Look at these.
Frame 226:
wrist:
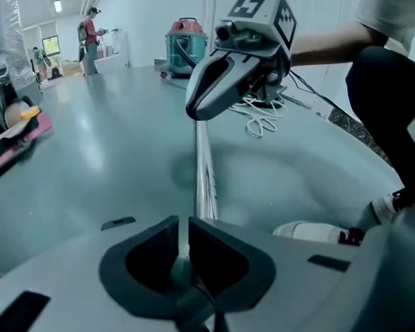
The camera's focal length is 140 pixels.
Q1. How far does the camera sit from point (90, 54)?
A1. Point (90, 54) sits about 61.6 inches away.

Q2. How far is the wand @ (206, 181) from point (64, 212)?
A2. Around 10.1 inches.

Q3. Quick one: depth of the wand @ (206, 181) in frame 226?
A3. The camera is 9.7 inches from the wand @ (206, 181) in frame 226.

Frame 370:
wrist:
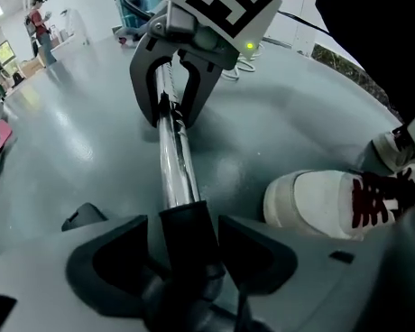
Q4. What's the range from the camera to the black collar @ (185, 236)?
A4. It's roughly 3.3 inches from the lens.

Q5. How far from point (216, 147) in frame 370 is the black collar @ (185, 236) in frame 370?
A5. ~5.6 inches

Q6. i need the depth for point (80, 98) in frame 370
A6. 9.9 inches.

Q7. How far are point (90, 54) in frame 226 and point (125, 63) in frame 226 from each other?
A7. ~34.6 inches

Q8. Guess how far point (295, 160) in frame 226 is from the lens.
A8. The depth is 14.2 inches.

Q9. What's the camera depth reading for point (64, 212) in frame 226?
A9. About 5.8 inches from the camera.

